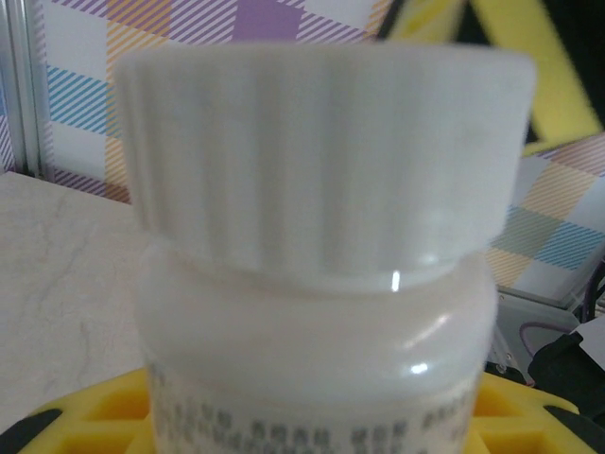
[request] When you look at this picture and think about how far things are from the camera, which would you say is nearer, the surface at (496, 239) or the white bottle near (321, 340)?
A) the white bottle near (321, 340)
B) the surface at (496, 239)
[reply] A)
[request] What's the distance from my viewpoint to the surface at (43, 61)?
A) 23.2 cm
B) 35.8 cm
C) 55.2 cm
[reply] C)
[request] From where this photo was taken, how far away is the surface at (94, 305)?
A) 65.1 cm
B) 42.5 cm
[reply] B)
